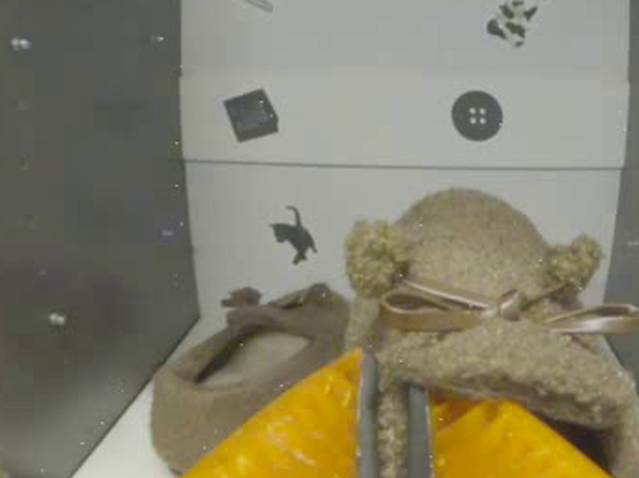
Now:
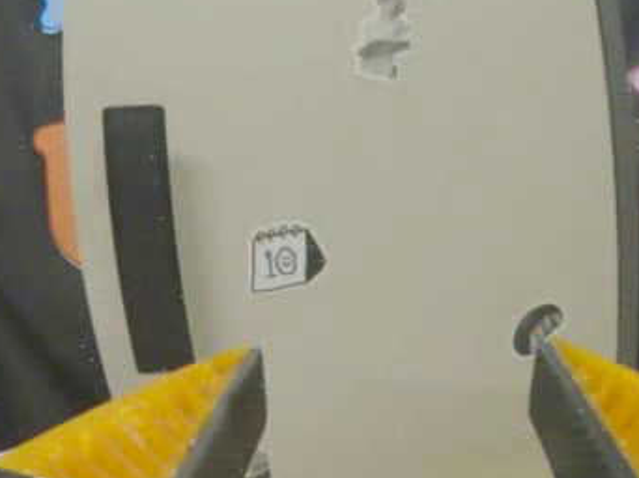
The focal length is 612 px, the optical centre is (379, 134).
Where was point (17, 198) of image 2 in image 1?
out of view
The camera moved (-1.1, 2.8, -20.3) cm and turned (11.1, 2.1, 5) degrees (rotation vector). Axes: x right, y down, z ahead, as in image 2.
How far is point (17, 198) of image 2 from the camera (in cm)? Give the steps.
In image 1: out of view, so can't triangulate
Depth ≈ 85.6 cm
